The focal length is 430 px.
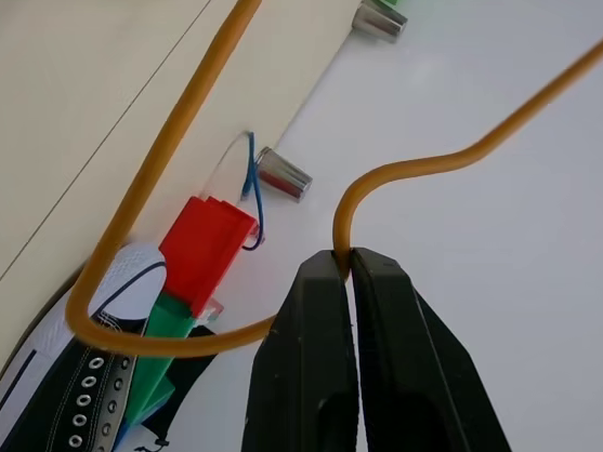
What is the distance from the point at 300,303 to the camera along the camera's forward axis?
7.3 centimetres

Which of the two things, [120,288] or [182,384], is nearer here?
[120,288]

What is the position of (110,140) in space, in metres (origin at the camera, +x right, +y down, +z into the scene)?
(-0.120, -0.054, 0.268)

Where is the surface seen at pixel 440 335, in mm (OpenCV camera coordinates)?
(22, 17, 68)

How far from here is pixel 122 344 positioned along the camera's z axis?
98 millimetres

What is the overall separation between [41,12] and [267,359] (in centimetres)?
18.5

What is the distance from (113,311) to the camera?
0.316 meters

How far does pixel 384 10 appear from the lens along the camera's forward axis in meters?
0.676

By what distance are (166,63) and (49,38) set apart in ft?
0.322

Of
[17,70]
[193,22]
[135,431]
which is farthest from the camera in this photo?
[135,431]

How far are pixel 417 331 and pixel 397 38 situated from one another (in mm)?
711

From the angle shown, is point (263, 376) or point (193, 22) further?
point (193, 22)

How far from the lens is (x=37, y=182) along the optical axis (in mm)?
229

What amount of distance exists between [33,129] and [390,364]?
21.3 centimetres

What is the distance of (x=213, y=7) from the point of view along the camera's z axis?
0.954 ft

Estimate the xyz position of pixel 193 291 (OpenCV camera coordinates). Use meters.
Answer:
(-0.110, 0.067, 0.437)

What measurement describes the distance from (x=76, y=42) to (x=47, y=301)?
189 mm

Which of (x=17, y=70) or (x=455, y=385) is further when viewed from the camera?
(x=17, y=70)

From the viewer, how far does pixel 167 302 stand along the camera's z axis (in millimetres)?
445

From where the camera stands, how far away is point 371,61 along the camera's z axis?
704 mm

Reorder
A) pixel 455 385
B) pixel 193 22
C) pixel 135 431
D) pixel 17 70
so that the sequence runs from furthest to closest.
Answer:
pixel 135 431
pixel 193 22
pixel 17 70
pixel 455 385

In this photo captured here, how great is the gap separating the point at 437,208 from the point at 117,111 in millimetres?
512

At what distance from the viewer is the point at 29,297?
0.920 feet
